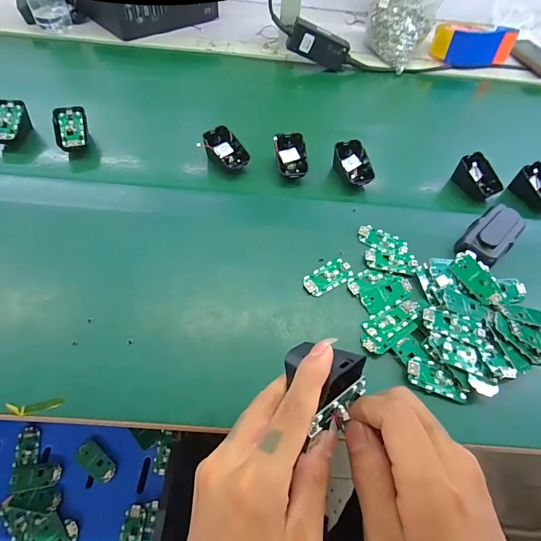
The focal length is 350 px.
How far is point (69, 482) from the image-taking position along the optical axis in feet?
1.571

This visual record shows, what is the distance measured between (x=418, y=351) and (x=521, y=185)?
1.100 ft

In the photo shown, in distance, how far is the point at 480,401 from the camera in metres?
0.349

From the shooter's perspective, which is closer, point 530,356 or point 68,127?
point 530,356

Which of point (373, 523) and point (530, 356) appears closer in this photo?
point (373, 523)

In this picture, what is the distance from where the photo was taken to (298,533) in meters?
0.173

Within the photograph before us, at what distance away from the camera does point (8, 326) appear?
0.358m

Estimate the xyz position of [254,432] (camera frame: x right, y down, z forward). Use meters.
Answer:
(-0.009, 0.090, 0.193)

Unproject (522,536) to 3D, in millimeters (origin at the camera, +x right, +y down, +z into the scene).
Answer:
(588, 620, 811)

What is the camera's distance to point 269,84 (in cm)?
74.6

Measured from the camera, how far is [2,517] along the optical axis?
1.492ft

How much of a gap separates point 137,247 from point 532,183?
1.826 ft

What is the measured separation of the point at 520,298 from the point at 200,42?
2.416ft

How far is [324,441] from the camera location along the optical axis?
0.663ft

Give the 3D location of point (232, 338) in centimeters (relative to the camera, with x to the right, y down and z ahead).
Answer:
(-4.1, 7.4, 37.6)

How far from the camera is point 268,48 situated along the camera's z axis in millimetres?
720

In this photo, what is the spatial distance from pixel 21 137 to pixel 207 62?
0.417 meters

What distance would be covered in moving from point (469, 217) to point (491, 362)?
23.2 cm

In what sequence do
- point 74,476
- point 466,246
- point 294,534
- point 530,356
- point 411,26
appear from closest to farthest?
point 294,534 → point 530,356 → point 466,246 → point 74,476 → point 411,26

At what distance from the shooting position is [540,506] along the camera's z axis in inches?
37.76

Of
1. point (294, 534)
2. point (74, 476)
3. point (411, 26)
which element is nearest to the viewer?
point (294, 534)

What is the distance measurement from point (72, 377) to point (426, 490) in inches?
12.44

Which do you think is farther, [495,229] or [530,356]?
[495,229]
